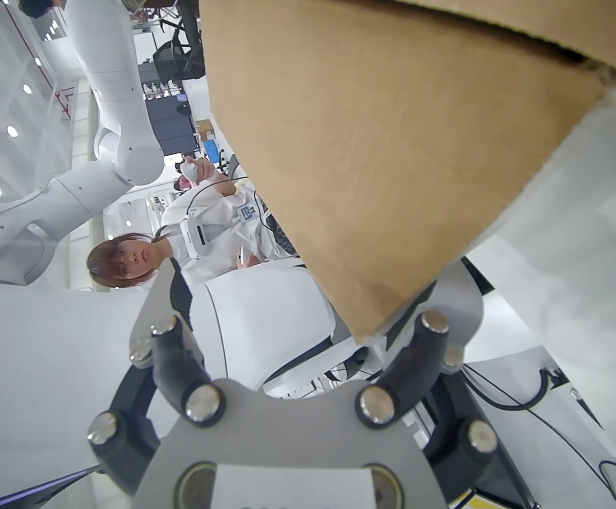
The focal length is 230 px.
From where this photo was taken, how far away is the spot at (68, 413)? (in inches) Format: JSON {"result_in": 8.7}
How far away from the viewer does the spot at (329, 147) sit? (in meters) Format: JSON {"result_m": 0.097}
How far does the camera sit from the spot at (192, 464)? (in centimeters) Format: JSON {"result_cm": 4.7}
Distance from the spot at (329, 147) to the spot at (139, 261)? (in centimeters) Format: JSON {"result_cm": 89.5}
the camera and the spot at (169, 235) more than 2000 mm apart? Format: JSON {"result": false}
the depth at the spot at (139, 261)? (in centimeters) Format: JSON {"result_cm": 78.8}
